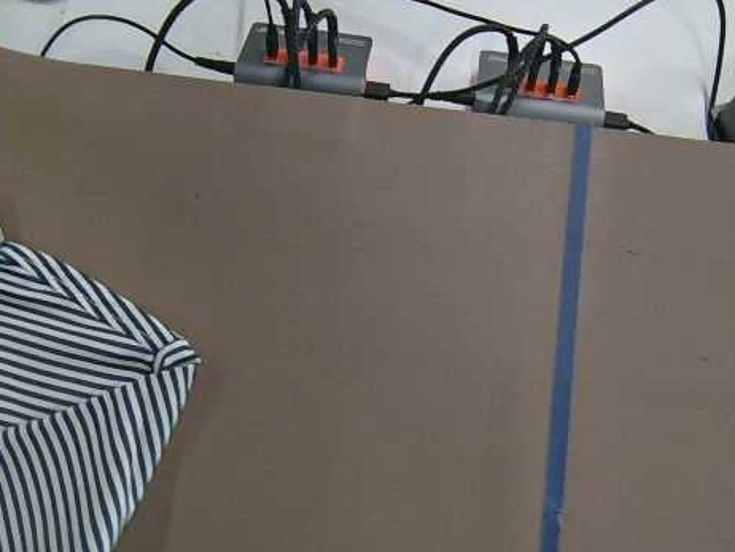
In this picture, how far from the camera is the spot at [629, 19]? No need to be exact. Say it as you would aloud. fifty-nine centimetres
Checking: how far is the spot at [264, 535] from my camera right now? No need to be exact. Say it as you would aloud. thirty-six centimetres
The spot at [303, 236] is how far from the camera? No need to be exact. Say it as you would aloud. forty-two centimetres
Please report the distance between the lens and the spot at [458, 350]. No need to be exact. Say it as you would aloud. thirty-nine centimetres
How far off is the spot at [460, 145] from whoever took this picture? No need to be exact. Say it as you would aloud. forty-three centimetres
